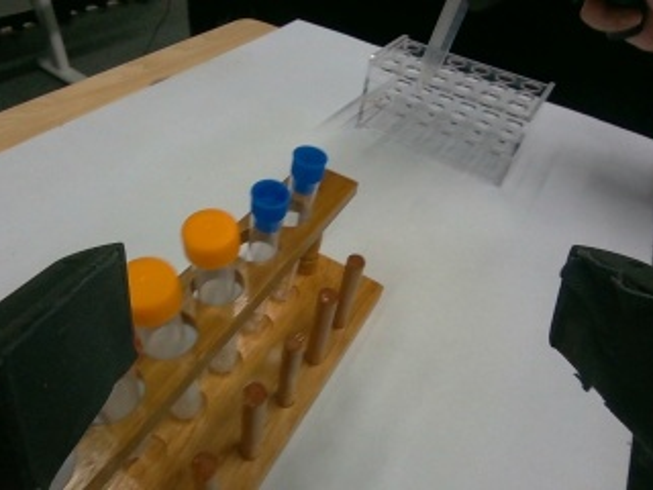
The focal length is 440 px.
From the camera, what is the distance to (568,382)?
11.01 inches

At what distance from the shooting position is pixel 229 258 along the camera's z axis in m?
0.16

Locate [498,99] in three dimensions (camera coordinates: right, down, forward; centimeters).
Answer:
(14.6, -12.5, 38.6)

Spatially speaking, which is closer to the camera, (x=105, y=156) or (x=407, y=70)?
(x=105, y=156)

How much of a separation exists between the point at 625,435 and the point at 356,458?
0.16 m

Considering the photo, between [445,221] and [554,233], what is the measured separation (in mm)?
92

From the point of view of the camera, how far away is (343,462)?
0.23 m

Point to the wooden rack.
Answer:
(276,358)

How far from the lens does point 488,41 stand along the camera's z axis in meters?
1.00

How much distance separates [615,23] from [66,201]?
43.7 cm

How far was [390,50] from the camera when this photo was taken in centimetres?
41.5

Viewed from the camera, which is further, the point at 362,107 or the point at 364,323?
the point at 362,107

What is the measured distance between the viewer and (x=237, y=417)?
22.0 centimetres

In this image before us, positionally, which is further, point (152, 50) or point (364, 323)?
point (152, 50)

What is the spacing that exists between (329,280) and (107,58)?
1921 millimetres

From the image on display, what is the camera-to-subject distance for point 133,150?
1.271 ft

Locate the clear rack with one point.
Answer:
[454, 101]

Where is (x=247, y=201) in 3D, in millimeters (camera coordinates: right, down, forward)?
(-65, -36, 360)

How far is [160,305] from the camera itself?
0.442 feet
